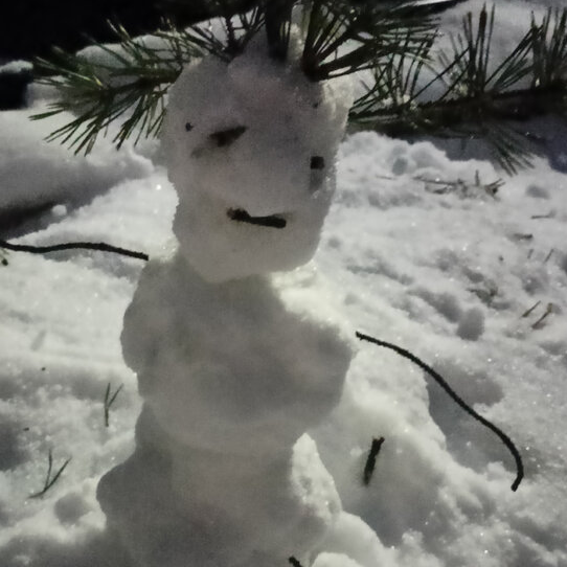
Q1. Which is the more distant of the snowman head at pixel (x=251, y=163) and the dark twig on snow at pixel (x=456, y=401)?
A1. The dark twig on snow is further.

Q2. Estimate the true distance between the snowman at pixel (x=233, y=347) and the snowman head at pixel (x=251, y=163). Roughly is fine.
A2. Roughly 11 cm in a straight line.

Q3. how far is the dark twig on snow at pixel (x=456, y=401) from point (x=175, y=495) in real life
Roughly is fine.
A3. Close to 17 cm.

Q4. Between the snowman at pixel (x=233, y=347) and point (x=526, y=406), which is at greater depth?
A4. I think point (x=526, y=406).

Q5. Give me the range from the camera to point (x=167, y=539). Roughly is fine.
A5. I'd say 64 cm.

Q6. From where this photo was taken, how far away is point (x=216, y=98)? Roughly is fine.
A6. Approximately 52 cm.

